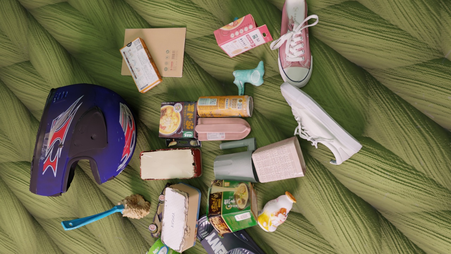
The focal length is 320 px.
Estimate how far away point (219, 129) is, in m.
0.836
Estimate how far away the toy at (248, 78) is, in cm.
87.7
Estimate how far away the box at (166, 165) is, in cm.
90.5
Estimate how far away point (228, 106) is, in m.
0.847
